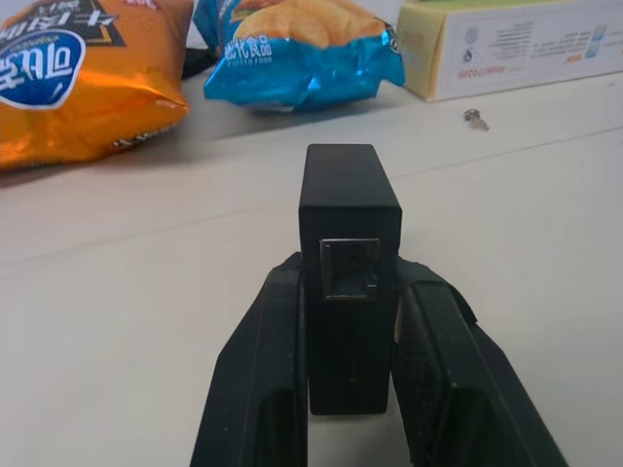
camera to the point at 292,126 distance pls
Say it as you would aloud.
Twenty-seven centimetres
Which of the small matte-black square box and the point at 125,118 is the camera farther from?
The point at 125,118
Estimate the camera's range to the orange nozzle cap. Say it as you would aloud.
Orange nozzle cap not found
